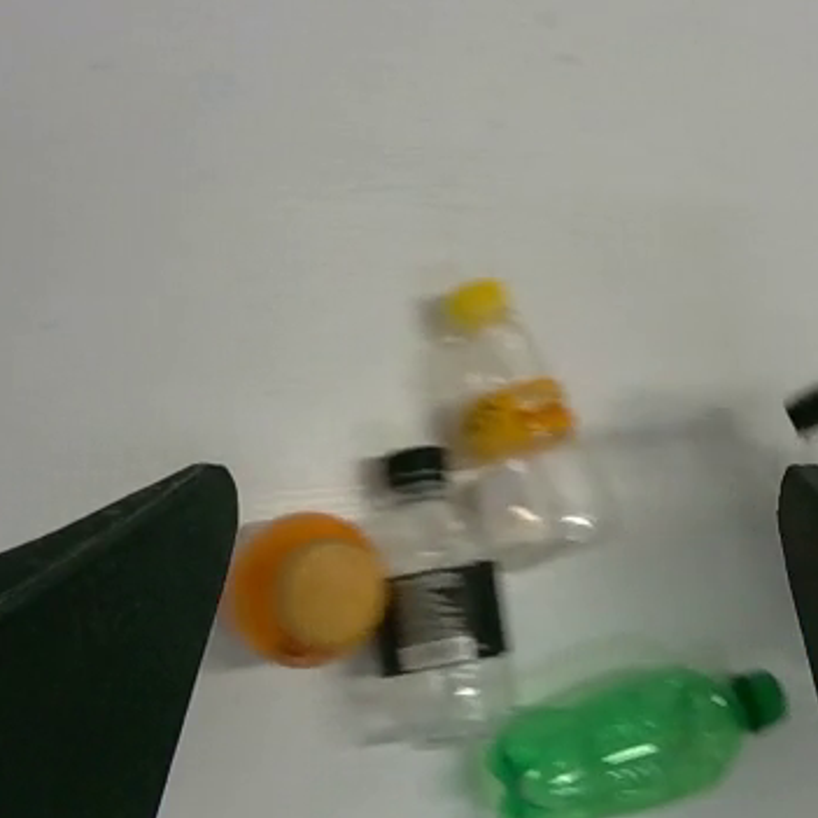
Looking down the gripper's axis, how far ahead of the tips is the yellow-orange cap at <474, 306> (millimetres)? Use a full sentence.
Answer: Along where the gripper points, the separation between its tips and the yellow-orange cap at <474, 306> is 235 millimetres.
How deep is the black cap at <816, 406> relative to the fingertips, in the gripper's pointing direction (millimetres)? Use a full sentence.
Answer: Along the gripper's pointing direction, the black cap at <816, 406> lies ahead of the fingertips by 218 millimetres.
How much lateral travel brings the tool tip in line with the yellow-orange cap at <474, 306> (millimetres)? Use a full sentence.
Answer: Compared with the fingertips, the yellow-orange cap at <474, 306> sits off to the side by 27 millimetres left.
